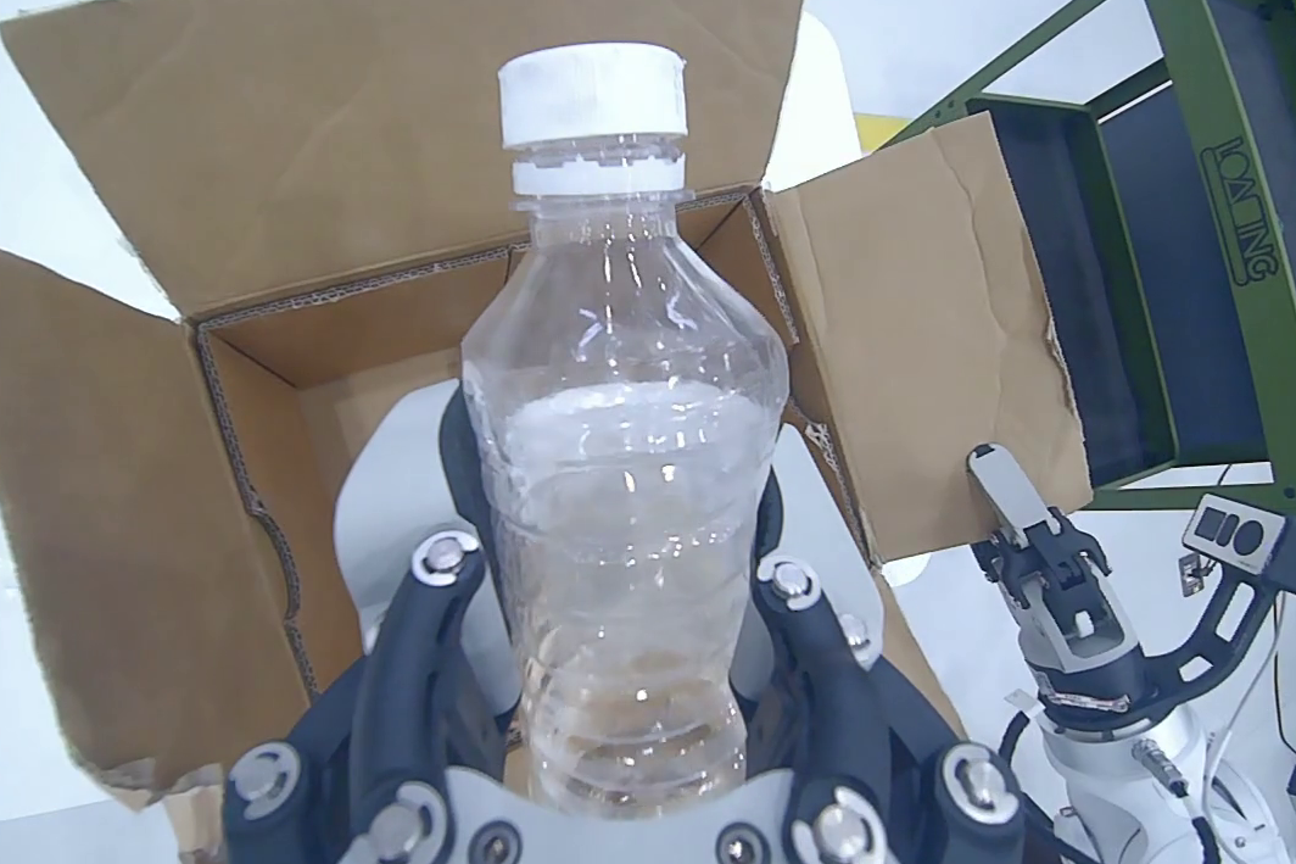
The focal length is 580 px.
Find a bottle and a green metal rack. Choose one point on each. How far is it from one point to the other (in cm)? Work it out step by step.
Bottle: pixel (625, 388), depth ≈ 9.3 cm
Green metal rack: pixel (1194, 208), depth ≈ 87.3 cm
Difference across the image ≈ 99.4 cm
Depth difference = 87.3 − 9.3 = 78.0 cm
Straight-line distance = √(difference across the image² + depth difference²) = √(99.4² + 78.0²) = 126.4 cm
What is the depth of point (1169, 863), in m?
0.274
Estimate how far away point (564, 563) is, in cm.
10.5
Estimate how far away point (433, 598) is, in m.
0.085
